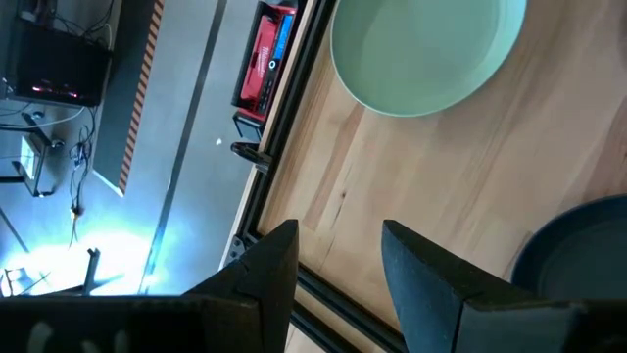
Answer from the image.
**Should someone behind the camera, looking the same way, grab the black plate at pixel 571,263 with their left or right hand if they want to reach across their body?**
left

**Seen through the front of a slide of this image, which side holds the teal plate at pixel 421,49, right or left?**
right

**To push the black plate at pixel 571,263 off the farther of the photo's left and right edges, which side of it do I poke, left or right?**
right

**Moving the teal plate at pixel 421,49 the greatest distance sideways to touch a side border, which border, right or left, would it touch?**
left

